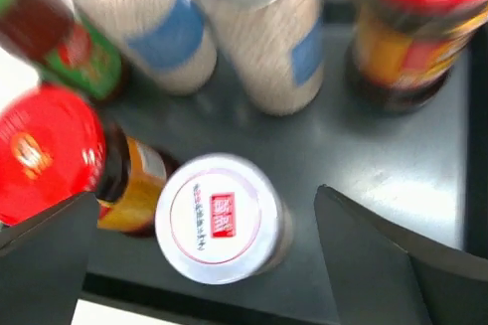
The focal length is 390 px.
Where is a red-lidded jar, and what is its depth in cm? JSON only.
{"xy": [43, 155], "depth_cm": 17.6}
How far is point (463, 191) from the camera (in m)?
0.246
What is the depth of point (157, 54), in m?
0.256
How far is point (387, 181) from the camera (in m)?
0.261
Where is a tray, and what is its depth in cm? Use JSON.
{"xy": [396, 164], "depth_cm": 26.2}
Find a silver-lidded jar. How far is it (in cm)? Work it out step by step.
Location: (219, 219)
Edge pixels: (189, 161), (247, 276)
Span in pixels = √((247 − 189)² + (276 − 161)²) = 129 px
True span ≈ 6.2 cm
Depth = focal length × true span ÷ span in pixels = 390 × 6.2 ÷ 129 = 18.7 cm
